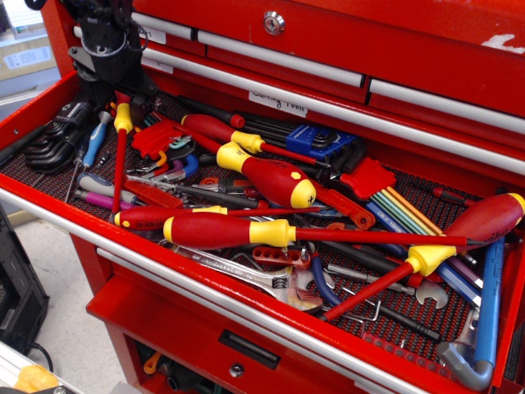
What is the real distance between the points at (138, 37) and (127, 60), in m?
0.025
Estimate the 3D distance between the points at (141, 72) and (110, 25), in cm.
7.6
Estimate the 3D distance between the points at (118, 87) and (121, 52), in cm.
5.0
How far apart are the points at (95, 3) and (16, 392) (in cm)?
29.0
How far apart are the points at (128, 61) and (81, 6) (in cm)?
7.4
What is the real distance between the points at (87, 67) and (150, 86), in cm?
6.8
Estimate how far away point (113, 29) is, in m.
0.443
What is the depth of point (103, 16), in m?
0.429
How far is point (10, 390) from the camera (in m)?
0.256
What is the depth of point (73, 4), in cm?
42.9
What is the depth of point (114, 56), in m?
0.459
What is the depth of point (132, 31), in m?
0.476
